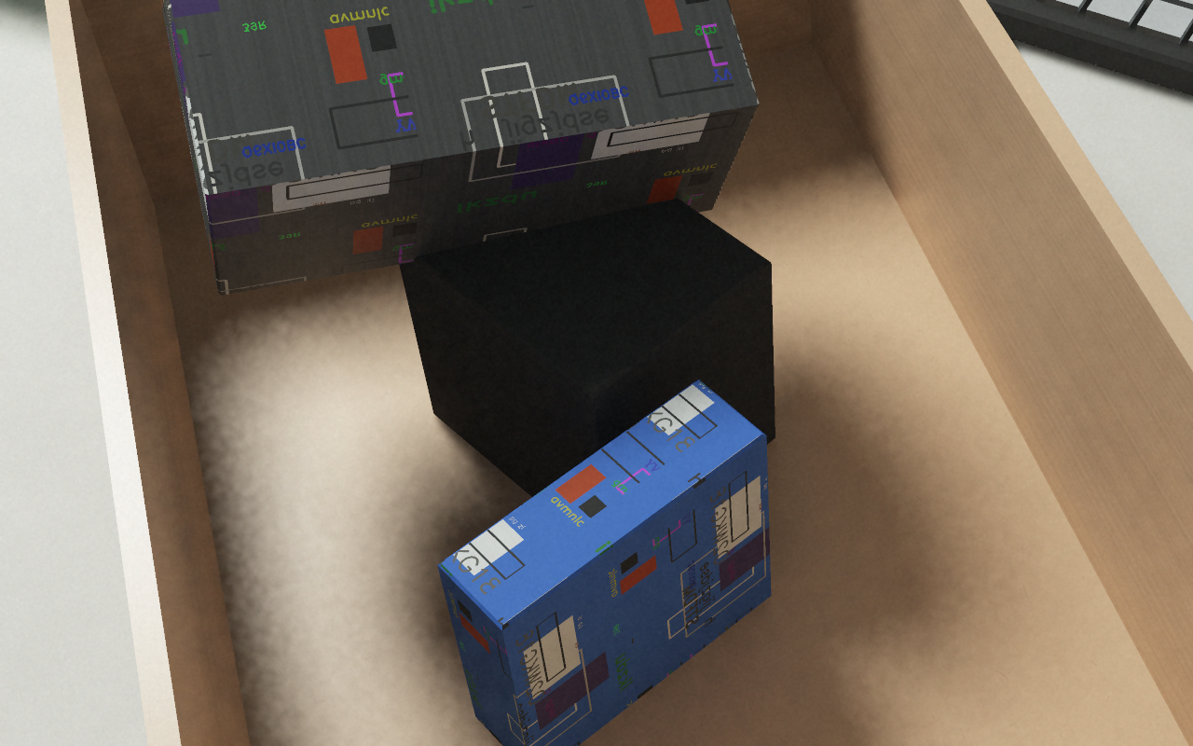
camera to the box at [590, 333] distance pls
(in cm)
54.0cm
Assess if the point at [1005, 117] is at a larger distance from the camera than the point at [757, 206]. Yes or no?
No
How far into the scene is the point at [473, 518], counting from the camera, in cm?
60.3cm
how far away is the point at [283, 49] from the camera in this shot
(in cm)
51.1cm
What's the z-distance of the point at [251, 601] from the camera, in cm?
59.0cm
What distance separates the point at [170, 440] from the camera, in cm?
55.8cm
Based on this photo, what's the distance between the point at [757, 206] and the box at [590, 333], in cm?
15.7cm
